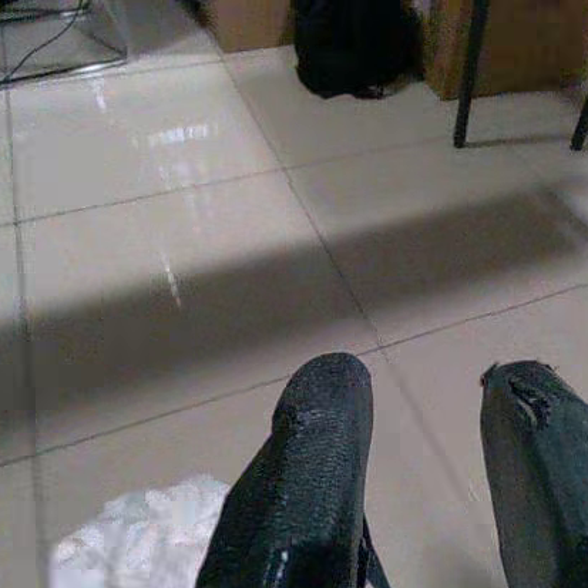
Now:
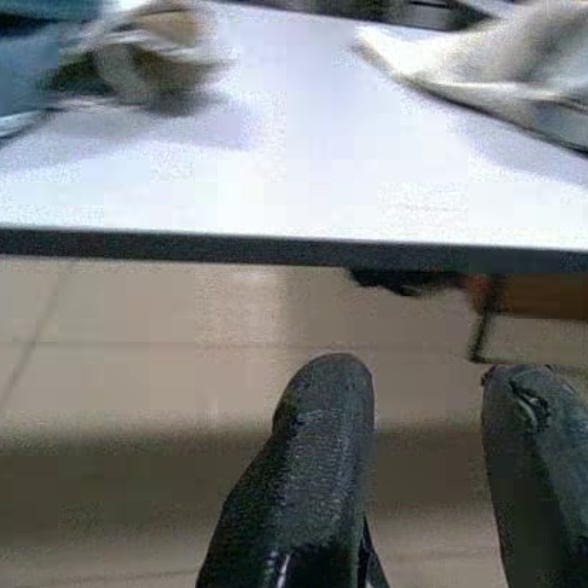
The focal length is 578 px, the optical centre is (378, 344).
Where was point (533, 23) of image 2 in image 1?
out of view
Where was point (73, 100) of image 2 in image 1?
out of view
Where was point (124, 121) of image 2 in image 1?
out of view
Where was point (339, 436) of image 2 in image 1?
on the gripper
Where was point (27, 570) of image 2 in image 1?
[140, 413]
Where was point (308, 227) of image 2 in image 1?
out of view
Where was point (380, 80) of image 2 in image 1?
out of view
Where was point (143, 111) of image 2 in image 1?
out of view
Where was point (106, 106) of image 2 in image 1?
out of view
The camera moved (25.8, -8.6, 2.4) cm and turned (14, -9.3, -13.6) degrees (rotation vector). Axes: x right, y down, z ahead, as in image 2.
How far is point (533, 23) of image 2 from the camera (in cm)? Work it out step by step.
In image 1: out of view, so can't triangulate
Depth by eye ≈ 40.8 cm
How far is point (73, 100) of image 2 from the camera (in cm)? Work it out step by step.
In image 1: out of view, so can't triangulate
Depth by eye ≈ 37.4 cm
